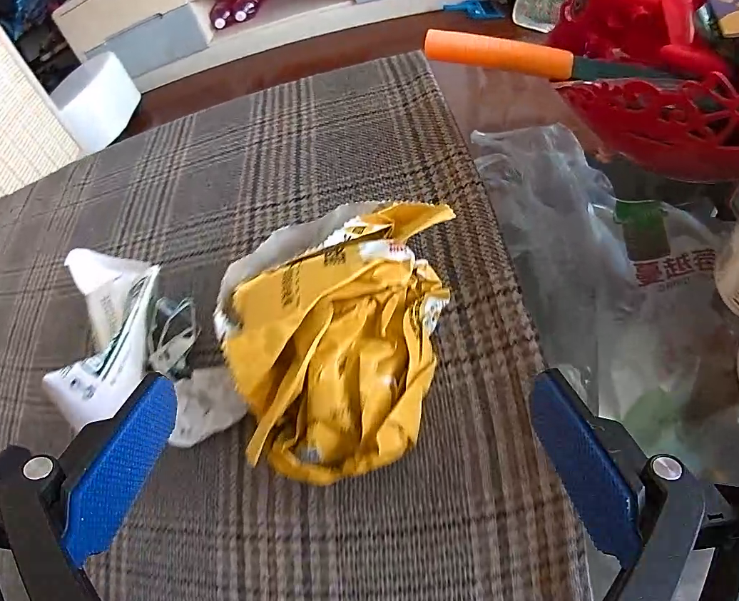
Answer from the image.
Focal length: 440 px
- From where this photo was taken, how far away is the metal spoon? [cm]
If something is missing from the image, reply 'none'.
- none
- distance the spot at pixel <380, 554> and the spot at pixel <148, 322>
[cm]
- 16.8 cm
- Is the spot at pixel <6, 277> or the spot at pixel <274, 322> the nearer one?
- the spot at pixel <274, 322>
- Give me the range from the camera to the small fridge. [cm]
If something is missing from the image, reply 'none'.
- none
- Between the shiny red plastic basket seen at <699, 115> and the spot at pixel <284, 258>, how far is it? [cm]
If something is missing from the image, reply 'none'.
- 20.6 cm
